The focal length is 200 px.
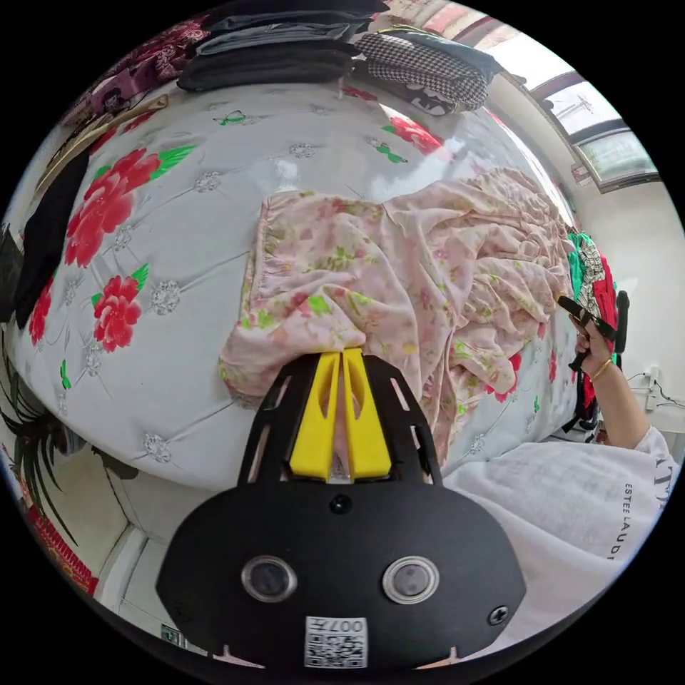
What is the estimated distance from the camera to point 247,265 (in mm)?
156

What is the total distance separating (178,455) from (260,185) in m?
0.276

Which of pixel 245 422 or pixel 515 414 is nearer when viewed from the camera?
pixel 245 422

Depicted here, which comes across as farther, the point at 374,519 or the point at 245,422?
the point at 245,422

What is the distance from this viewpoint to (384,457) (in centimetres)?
6.5

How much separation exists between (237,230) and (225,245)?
1.8 cm

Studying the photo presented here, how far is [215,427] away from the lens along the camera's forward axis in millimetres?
142

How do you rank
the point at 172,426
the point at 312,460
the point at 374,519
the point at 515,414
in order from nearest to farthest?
the point at 374,519 < the point at 312,460 < the point at 172,426 < the point at 515,414

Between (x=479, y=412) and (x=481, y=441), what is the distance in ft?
0.193

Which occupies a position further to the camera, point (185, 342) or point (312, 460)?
point (185, 342)

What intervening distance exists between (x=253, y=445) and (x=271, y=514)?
30 mm

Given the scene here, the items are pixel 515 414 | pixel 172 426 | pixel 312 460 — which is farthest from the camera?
pixel 515 414

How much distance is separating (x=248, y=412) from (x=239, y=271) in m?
0.121

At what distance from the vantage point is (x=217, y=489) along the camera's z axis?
13.8 centimetres

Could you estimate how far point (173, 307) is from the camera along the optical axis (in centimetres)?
13.6

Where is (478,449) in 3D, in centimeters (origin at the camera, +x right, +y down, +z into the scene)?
(18.8, 13.9, 22.4)

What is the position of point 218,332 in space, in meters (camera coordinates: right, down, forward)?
(-0.105, -0.014, 0.149)

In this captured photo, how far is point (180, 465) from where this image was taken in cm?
13.0

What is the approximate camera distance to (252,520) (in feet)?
0.128

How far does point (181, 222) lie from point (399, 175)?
0.880 ft

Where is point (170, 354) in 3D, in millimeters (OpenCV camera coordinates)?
(-150, 4, 134)

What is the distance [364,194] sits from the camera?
0.616 ft

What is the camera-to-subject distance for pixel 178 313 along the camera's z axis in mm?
138
